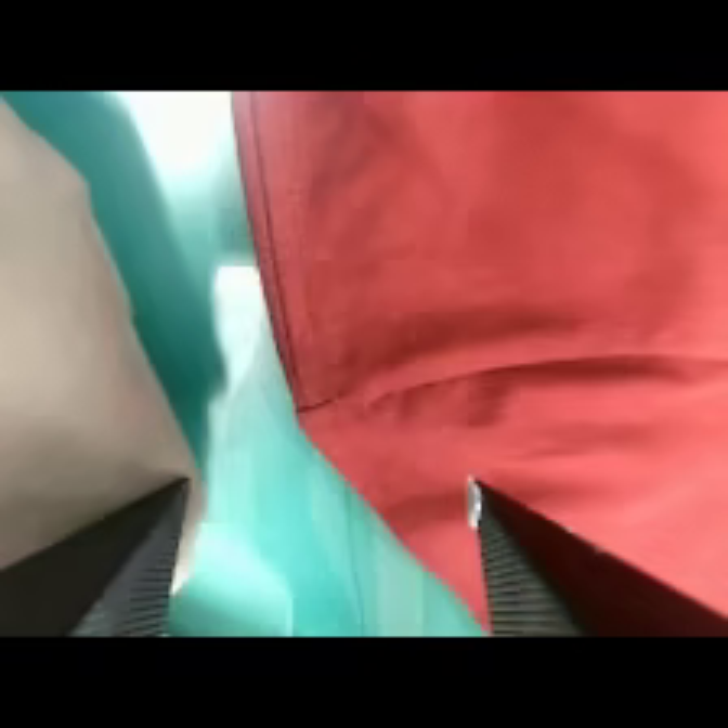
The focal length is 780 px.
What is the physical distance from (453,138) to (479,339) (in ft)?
0.16

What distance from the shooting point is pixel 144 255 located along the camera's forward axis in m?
0.18

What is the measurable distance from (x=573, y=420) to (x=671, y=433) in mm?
28

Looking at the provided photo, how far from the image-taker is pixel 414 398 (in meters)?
0.20

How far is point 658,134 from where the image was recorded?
0.569 feet

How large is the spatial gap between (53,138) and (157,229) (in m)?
0.03

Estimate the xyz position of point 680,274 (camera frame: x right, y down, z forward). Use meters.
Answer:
(0.083, -0.025, 0.190)

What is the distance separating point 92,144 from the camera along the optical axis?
0.544ft

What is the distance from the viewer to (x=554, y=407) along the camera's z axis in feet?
0.67

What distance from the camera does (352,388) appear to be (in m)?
0.20

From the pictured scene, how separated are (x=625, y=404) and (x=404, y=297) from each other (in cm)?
6.8

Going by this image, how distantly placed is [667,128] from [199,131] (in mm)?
103

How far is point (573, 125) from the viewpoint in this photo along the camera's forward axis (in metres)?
0.17

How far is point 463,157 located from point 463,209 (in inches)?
0.48

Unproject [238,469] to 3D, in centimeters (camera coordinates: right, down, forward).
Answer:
(-2.7, 2.5, 20.9)

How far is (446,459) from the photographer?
0.683ft

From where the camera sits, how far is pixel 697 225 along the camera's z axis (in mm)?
185

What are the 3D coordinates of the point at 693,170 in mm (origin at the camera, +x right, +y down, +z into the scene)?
(81, -47, 178)
